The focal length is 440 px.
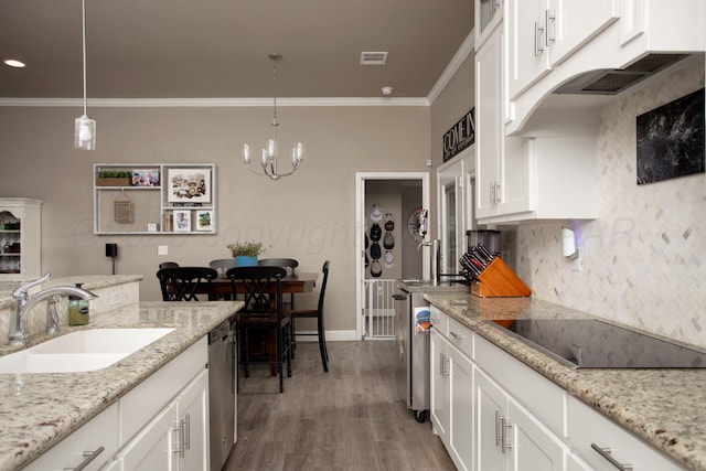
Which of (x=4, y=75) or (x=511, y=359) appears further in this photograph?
(x=4, y=75)

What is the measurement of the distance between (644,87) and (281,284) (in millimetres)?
3020

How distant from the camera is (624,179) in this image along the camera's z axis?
1.78 metres

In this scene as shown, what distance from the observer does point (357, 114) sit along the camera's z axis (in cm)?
540

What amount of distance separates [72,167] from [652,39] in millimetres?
5895

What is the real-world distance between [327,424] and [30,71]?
4488mm

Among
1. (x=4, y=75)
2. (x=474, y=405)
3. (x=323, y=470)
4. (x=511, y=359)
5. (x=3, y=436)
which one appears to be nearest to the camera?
(x=3, y=436)

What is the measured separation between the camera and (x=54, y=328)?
1651mm

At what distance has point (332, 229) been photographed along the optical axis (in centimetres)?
537

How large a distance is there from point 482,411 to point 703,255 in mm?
954

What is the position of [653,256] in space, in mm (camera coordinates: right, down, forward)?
(1087, 76, 1592)

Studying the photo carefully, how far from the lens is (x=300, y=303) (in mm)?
5363

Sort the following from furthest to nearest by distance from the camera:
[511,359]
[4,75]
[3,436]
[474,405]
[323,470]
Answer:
1. [4,75]
2. [323,470]
3. [474,405]
4. [511,359]
5. [3,436]

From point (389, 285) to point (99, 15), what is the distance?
4537 millimetres

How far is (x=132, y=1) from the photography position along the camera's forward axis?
317 centimetres

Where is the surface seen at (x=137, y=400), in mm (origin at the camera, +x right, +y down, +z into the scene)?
(-587, 451, 1199)

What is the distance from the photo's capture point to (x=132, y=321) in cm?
188

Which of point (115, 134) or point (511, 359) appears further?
point (115, 134)

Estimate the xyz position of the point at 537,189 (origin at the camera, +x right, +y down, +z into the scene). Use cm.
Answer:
(82, -21, 196)

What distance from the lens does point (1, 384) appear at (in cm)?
105

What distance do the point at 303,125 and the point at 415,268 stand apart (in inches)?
147

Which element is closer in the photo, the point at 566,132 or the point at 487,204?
the point at 566,132

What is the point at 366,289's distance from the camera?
6.25 m
